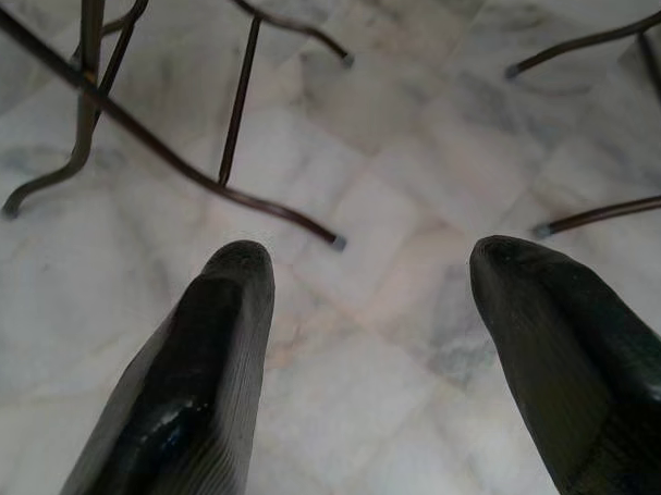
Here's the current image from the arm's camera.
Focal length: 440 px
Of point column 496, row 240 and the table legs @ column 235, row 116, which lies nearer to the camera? Point column 496, row 240
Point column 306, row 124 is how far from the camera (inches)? 35.9 in
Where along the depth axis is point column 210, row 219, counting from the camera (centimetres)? 82.6 cm
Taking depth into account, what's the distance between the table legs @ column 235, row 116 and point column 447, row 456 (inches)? 25.3 in
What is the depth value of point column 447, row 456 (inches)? 25.0 in
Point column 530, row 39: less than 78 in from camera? Yes
